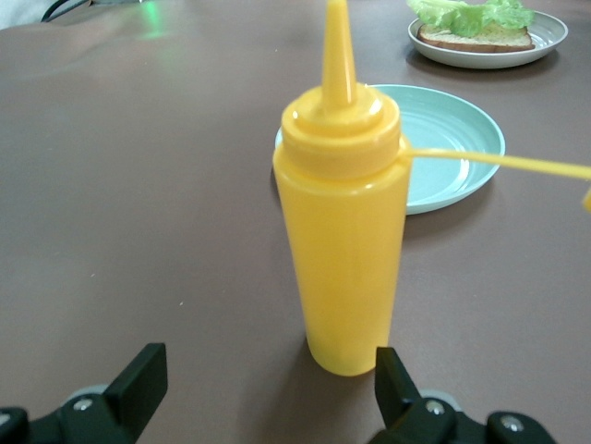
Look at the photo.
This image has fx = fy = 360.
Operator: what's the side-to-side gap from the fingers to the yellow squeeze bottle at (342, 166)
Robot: 23 mm right.
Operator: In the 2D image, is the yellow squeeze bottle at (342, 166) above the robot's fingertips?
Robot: Yes.
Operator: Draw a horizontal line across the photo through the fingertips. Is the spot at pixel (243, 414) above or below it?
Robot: Below.
